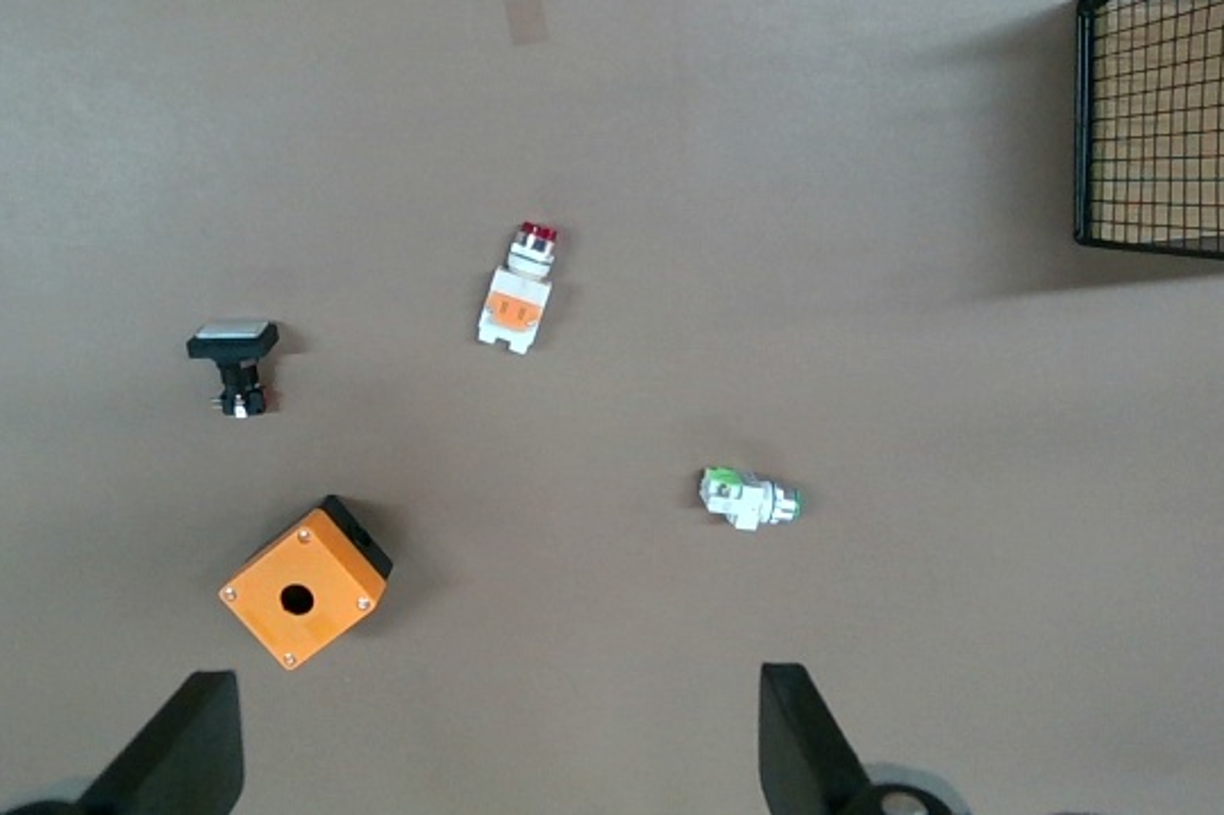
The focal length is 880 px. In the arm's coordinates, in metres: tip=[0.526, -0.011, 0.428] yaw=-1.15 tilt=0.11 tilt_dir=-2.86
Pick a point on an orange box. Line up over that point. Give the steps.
Orange box: pixel (319, 577)
Going straight down, the gripper lands at: (555, 319)
Error right in the picture ≈ -0.153 m
Error up in the picture ≈ -0.154 m
Picture right, in the arm's axes = (cos(yaw), sin(yaw)) = (cos(-1.15), sin(-1.15)) = (0.408, -0.913)
Picture up, in the arm's axes = (-sin(yaw), cos(yaw)) = (0.913, 0.408)
Move = error right · picture right + error up · picture up = -0.153 · (0.408, -0.913) + (-0.154) · (0.913, 0.408) = (-0.203, 0.077) m
Goal = tip + move = (0.526, -0.011) + (-0.203, 0.077) = (0.323, 0.066) m
Length of the move = √((-0.203)² + 0.077²) = 0.217 m
Lined up before moving (within 0.02 m)? 0.217 ≥ 0.02, so no
